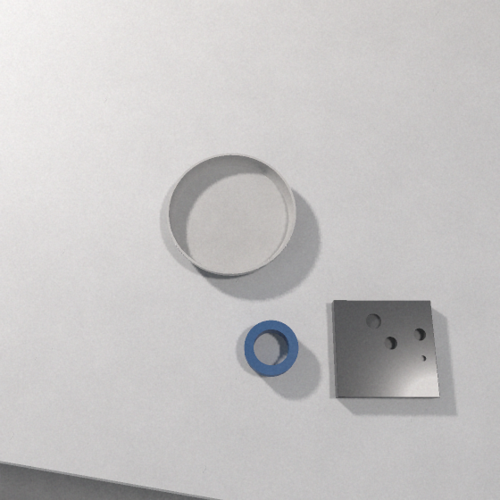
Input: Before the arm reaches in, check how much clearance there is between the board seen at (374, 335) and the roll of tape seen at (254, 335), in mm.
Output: about 34 mm
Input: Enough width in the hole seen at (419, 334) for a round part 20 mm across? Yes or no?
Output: no
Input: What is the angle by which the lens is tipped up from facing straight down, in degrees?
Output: about 18°
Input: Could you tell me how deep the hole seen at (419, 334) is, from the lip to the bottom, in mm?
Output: about 9 mm
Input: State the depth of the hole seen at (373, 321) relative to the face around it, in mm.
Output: about 4 mm
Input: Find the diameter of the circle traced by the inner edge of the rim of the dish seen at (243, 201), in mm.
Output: about 120 mm
